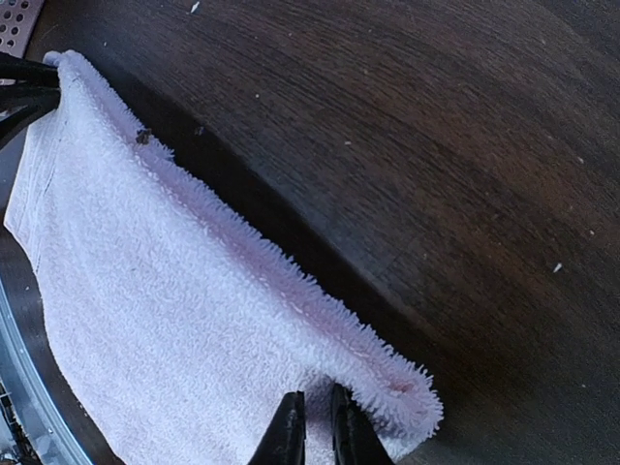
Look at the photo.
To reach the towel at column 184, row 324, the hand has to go left.
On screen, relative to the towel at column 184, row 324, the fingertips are lower.
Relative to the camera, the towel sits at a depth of 0.114 meters.
